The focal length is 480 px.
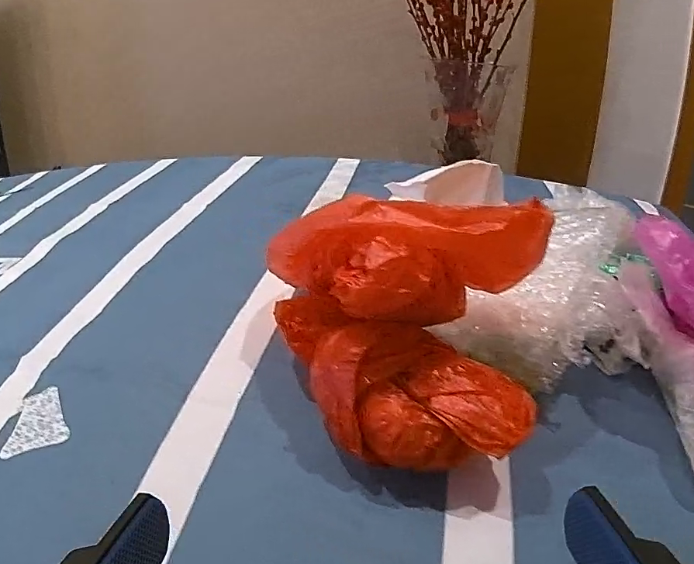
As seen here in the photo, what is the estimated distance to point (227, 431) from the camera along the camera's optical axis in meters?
0.211

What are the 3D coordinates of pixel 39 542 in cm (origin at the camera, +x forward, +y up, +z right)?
(14.9, -10.3, -13.4)

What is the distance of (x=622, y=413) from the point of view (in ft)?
0.722

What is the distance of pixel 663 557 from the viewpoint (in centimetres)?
6.4

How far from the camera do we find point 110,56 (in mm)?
975

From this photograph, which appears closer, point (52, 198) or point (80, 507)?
point (80, 507)

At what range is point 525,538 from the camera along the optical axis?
0.523 ft

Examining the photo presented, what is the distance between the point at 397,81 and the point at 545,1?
35.6 cm

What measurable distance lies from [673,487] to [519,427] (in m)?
0.098

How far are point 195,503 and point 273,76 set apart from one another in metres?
0.965

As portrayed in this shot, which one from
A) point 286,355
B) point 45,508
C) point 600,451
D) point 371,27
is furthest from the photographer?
point 371,27

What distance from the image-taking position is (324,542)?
162 millimetres

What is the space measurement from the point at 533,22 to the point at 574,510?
0.968 meters

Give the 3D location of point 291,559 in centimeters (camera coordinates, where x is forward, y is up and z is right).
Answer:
(15.5, -10.1, -2.2)

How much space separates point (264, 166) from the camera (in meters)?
0.590

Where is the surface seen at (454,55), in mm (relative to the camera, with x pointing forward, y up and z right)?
(601, 319, 142)

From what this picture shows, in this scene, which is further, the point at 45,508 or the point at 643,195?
the point at 643,195

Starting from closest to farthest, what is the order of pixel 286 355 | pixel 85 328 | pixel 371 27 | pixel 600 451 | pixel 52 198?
pixel 600 451 < pixel 286 355 < pixel 85 328 < pixel 52 198 < pixel 371 27

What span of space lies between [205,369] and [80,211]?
1.177ft

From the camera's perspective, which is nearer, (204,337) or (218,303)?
(204,337)

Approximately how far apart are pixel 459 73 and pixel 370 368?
1.804ft

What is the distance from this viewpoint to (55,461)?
0.189 meters

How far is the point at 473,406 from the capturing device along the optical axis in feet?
0.573
